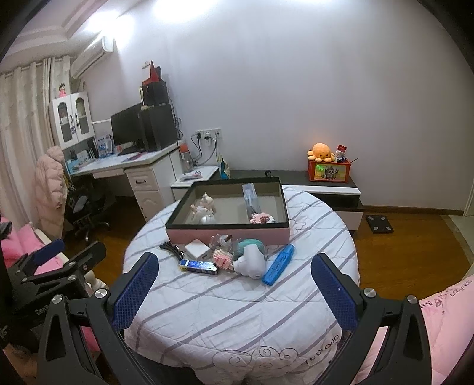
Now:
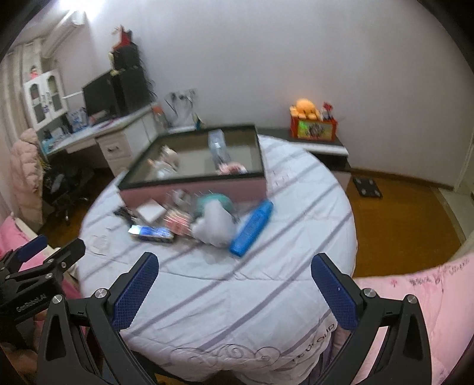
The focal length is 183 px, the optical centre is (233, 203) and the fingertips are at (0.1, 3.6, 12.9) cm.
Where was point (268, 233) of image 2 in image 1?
[290, 268]
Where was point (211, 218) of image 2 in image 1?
[250, 257]
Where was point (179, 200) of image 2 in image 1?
[224, 243]
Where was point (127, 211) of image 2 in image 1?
[173, 246]
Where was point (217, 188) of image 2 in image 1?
[251, 233]
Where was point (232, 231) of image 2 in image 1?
[264, 266]
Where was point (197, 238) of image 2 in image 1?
[238, 271]
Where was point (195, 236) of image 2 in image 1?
[237, 270]
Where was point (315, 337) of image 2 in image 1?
[323, 343]
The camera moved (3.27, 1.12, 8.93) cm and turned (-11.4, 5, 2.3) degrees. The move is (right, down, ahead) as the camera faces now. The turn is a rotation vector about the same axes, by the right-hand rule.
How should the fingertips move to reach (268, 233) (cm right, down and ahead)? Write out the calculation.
Same point in image 1: (290, 268)
Lens distortion: small
Without the rotation = (290, 268) rotated by (11.4, -5, -2.3) degrees = (272, 226)
Disparity in y = 226 - 233 = -7 px, too small to triangulate
Depth ~ 25.6 cm
Right of the camera = (x - centre x) * depth / focal length = (268 - 233) * 25.6 / 183 = 4.9 cm
Down from the camera = (y - centre y) * depth / focal length = (233 - 203) * 25.6 / 183 = 4.2 cm
From the fingertips = (right, down, depth) - fingertips = (4.9, 4.2, 25.6) - (0.1, 3.6, 12.9) = (4.8, 0.6, 12.7) cm
Is that point where the fingertips would close? no
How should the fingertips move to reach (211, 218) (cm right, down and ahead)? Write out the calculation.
Same point in image 1: (250, 257)
Lens distortion: small
Without the rotation = (250, 257) rotated by (11.4, -5, -2.3) degrees = (235, 219)
Disparity in x = 235 - 211 = 24 px
Pixels from centre = 235 - 233 = 2 px
Depth = (focal length * move right - pixels from centre * move ahead) / disparity = (183 * 3.27 - 2 * 8.93) / 24 = (598.41 - 17.86) / 24 = 580.55 / 24 = 24.2 cm
Right of the camera = (x - centre x) * depth / focal length = (211 - 233) * 24.2 / 183 = -2.9 cm
Down from the camera = (y - centre y) * depth / focal length = (218 - 203) * 24.2 / 183 = 2.0 cm
From the fingertips = (right, down, depth) - fingertips = (-2.9, 2.0, 24.2) - (0.1, 3.6, 12.9) = (-3.0, -1.6, 11.3) cm
Is that point where the fingertips would close? no
